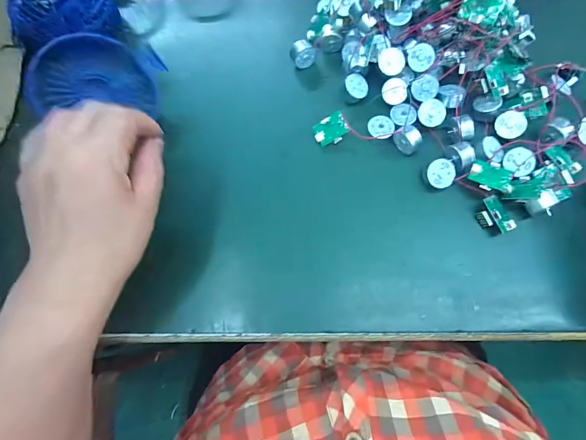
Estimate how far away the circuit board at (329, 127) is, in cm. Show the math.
Edge pixels: (315, 140), (346, 121)
Real size ≈ 3.4 cm
Apparent size = √((346 - 315)² + (140 - 121)²) = 36 px
Focal length ≈ 340 px
Depth = focal length × real size / apparent size = 340 × 3.4 / 36 = 32.1 cm
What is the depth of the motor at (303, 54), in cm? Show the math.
Edge pixels: (302, 39), (302, 70)
Real size ≈ 3.1 cm
Apparent size = 70 - 39 = 31 px
Depth = focal length × real size / apparent size = 340 × 3.1 / 31 = 34.0 cm
